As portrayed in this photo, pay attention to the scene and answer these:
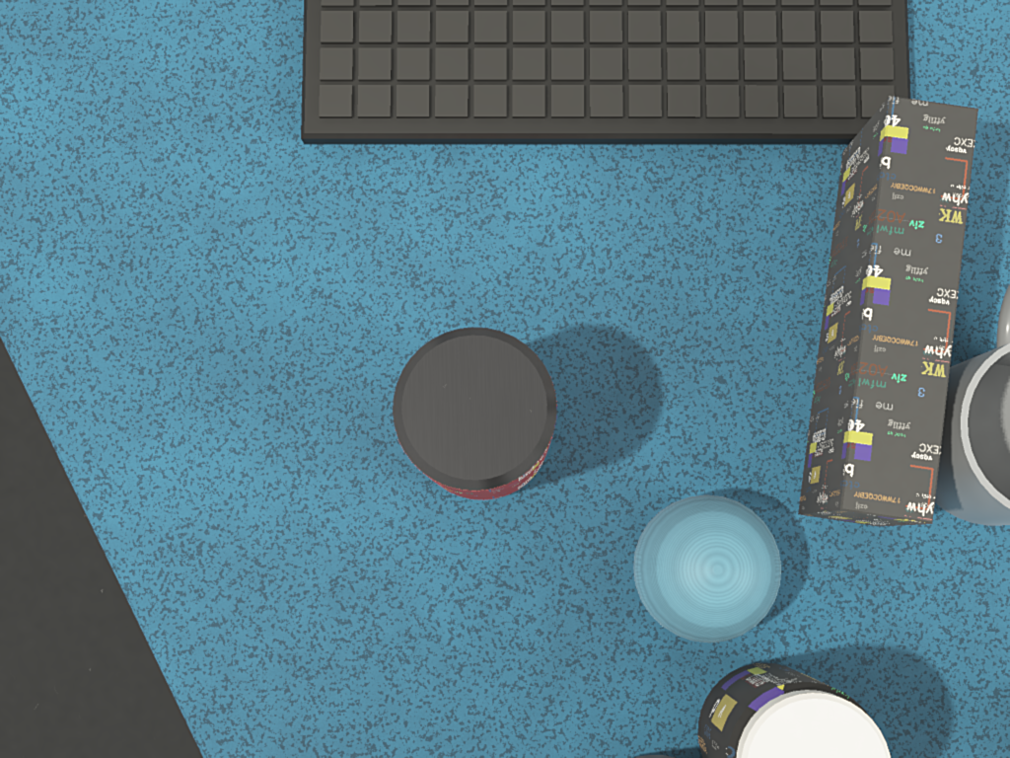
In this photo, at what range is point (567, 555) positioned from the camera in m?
0.645

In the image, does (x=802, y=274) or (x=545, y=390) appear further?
(x=802, y=274)

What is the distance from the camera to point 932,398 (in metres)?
0.566

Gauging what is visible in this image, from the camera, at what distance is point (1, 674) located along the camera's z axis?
1.522 metres

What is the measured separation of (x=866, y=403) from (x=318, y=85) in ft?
1.002

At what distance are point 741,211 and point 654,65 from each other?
8.4 cm

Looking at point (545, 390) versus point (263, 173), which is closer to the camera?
point (545, 390)

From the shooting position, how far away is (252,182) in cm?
66.9

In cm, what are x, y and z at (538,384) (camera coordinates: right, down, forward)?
(1.3, 0.2, 53.2)

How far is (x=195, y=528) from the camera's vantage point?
648 mm

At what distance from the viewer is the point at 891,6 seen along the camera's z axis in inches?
26.09

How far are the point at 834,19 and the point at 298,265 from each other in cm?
29.2

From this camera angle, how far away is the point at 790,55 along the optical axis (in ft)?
2.155

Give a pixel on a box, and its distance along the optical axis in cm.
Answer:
(890,316), 57.1 cm

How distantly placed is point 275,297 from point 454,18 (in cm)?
16.4

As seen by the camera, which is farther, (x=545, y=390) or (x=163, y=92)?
(x=163, y=92)

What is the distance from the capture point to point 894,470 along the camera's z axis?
1.846ft

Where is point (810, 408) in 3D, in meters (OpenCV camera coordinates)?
(0.149, 0.014, 0.653)
